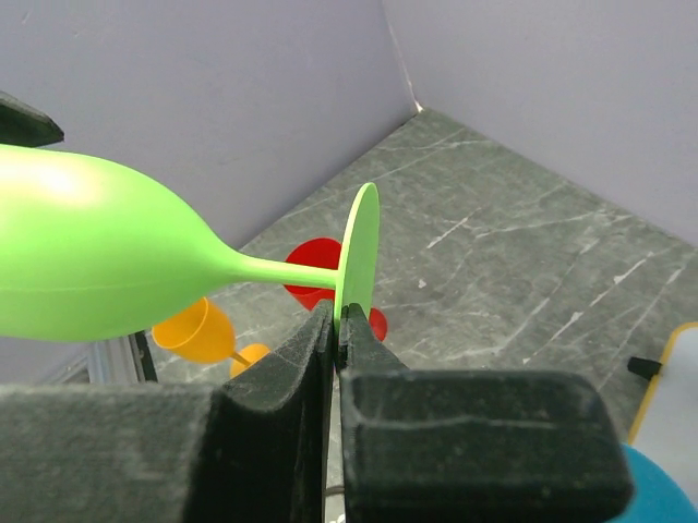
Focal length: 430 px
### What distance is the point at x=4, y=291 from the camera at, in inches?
around 5.7 in

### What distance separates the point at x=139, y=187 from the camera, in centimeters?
around 16.5 cm

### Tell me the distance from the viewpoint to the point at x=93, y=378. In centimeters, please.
around 76.7 cm

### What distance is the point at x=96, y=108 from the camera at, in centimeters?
around 60.9 cm

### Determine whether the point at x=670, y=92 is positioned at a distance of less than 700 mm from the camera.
yes

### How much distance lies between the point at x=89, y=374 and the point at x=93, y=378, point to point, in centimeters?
around 1.9 cm

